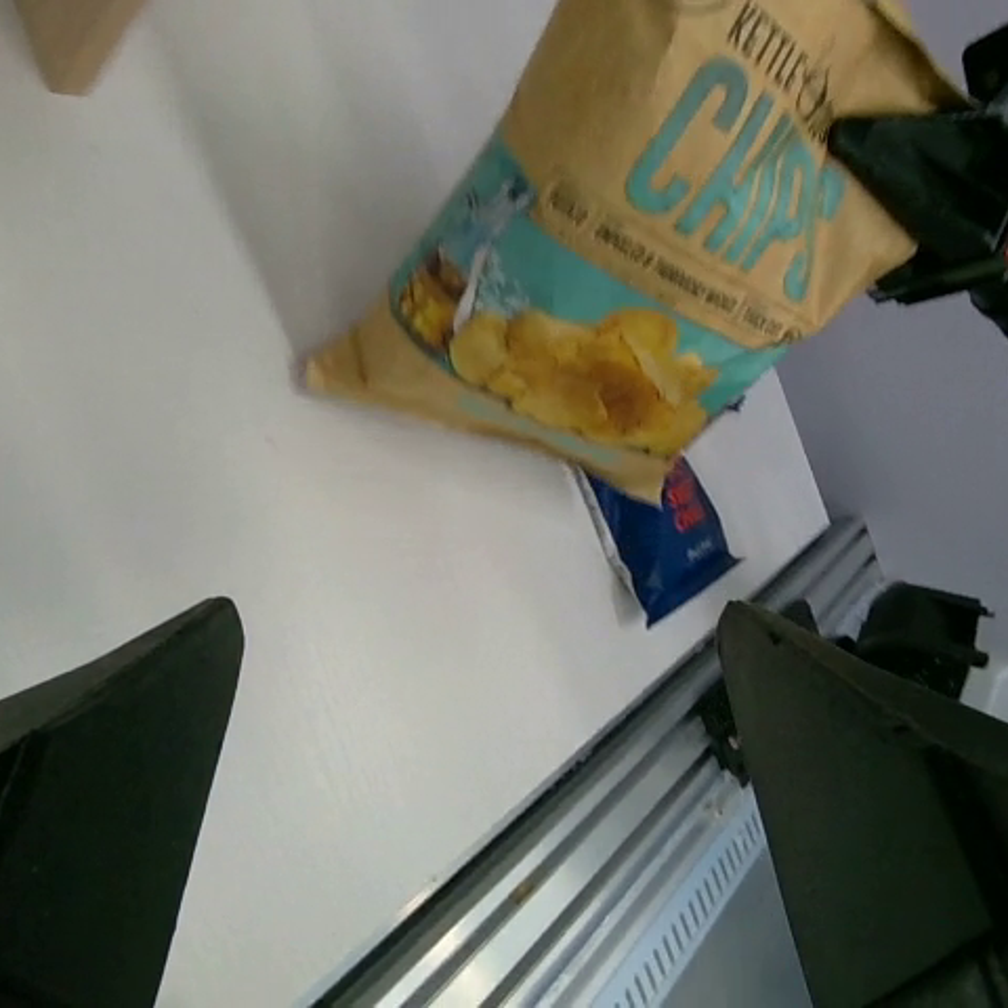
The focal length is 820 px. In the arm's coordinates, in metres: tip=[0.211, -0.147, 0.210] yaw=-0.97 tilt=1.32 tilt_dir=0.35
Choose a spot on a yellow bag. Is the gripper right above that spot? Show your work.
Yellow bag: pixel (660, 274)
Where the gripper would land: (85, 703)
Gap right in the picture: about 0.131 m
Gap up in the picture: about 0.165 m
Picture right, in the arm's axes = (cos(yaw), sin(yaw)) = (cos(-0.97), sin(-0.97)) = (0.565, -0.825)
Picture up, in the arm's axes = (-sin(yaw), cos(yaw)) = (0.825, 0.565)
Move = gap right * picture right + gap up * picture up = 0.131 * (0.565, -0.825) + 0.165 * (0.825, 0.565) = (0.210, -0.015) m
Goal = tip + move = (0.211, -0.147) + (0.210, -0.015) = (0.421, -0.162) m
Length of the move = sqrt(0.210^2 + (-0.015)^2) = 0.211 m
Lined up (within 0.02 m)? 0.211 >= 0.02, so no
